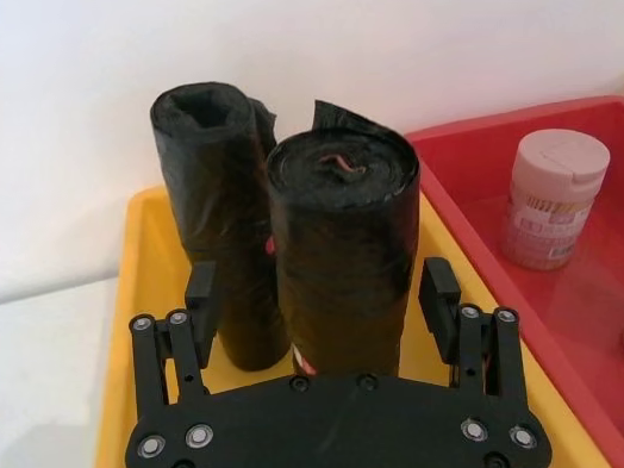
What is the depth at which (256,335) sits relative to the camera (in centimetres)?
26.5

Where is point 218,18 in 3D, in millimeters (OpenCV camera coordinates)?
(-52, -119, 257)

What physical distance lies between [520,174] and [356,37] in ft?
0.436

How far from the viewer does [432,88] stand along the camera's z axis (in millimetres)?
332

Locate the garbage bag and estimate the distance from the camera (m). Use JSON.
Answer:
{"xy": [344, 257], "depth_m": 0.139}

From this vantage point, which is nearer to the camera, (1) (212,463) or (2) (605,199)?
(1) (212,463)

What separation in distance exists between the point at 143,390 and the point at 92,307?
0.246 metres

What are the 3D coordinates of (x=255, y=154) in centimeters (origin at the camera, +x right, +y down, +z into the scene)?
(-2.3, -3.3, 19.3)

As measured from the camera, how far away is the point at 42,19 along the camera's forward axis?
0.760ft

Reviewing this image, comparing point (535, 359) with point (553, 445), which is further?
point (535, 359)

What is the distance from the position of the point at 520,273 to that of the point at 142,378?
273 millimetres

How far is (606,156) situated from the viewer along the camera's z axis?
0.278m

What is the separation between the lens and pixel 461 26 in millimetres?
312

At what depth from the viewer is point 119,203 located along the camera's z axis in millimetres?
328

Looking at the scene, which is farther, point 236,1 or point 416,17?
point 416,17

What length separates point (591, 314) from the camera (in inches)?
11.74

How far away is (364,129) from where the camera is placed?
0.521 ft

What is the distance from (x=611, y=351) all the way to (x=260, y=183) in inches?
9.13
